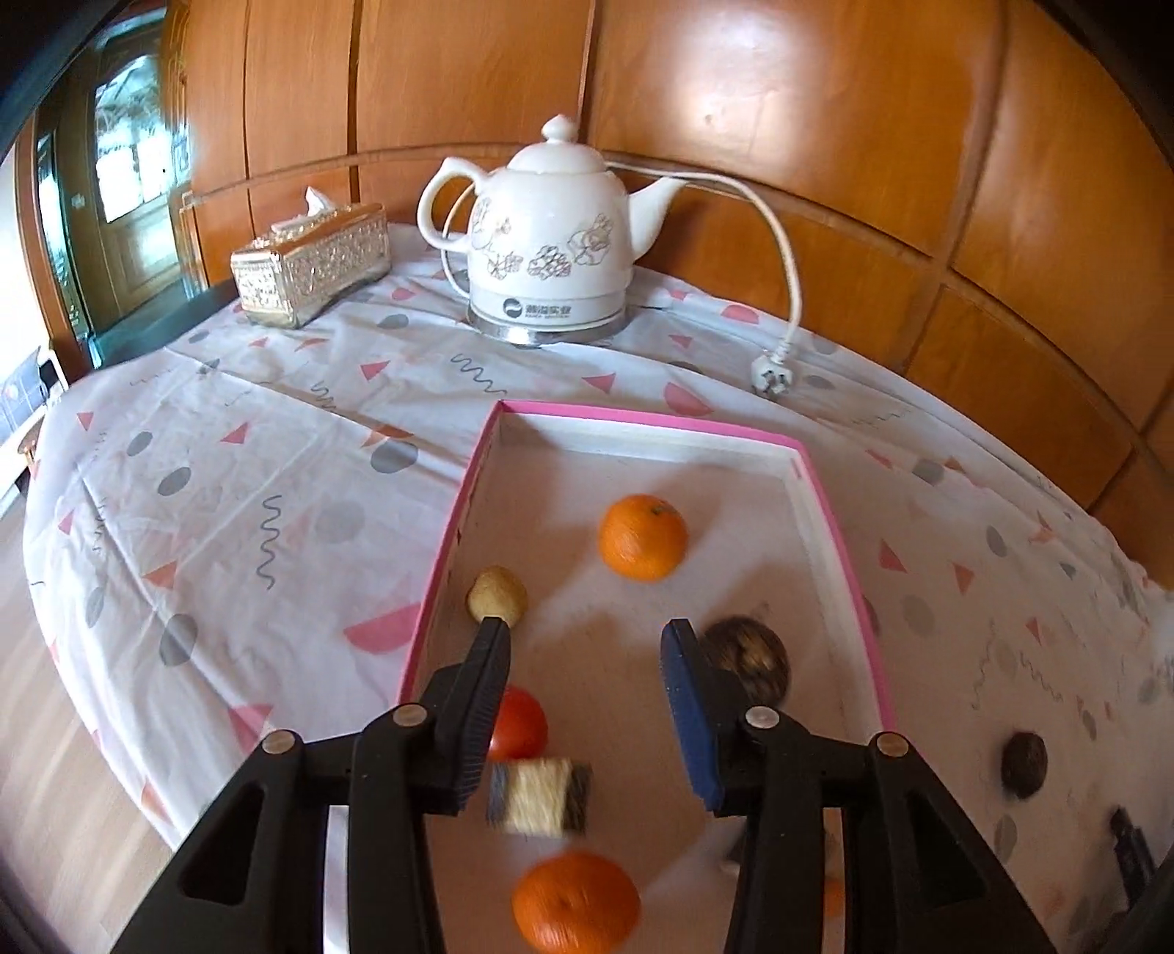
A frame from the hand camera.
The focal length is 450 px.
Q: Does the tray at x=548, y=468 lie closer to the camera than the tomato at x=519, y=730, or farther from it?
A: farther
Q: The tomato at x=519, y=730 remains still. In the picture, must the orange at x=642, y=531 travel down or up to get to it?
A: down
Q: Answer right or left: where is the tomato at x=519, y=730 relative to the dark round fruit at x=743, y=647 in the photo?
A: left
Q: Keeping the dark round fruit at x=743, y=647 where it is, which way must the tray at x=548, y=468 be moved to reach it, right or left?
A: right
